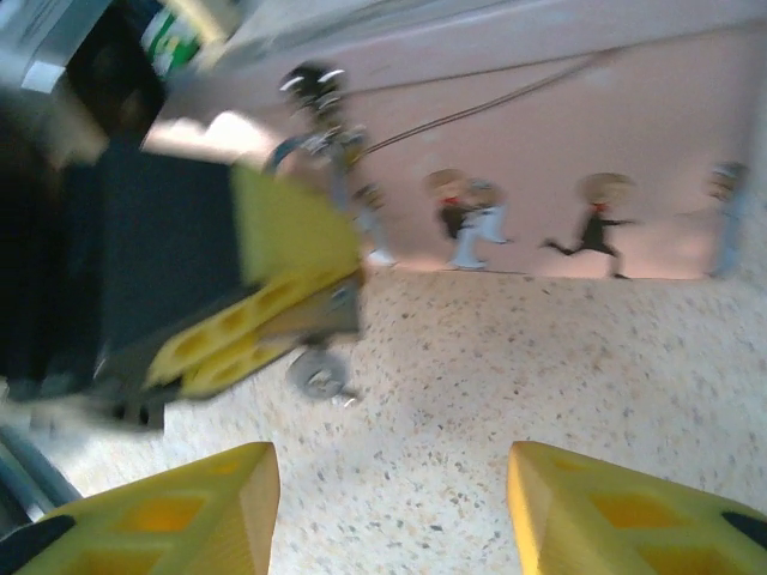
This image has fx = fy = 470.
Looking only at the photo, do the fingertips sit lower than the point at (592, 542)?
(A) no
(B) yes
A
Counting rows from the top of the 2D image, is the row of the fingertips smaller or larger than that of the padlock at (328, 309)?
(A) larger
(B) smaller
A
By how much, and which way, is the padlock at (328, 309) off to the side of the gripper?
Left: 1.7 cm.
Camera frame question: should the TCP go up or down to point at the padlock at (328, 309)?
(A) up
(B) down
A
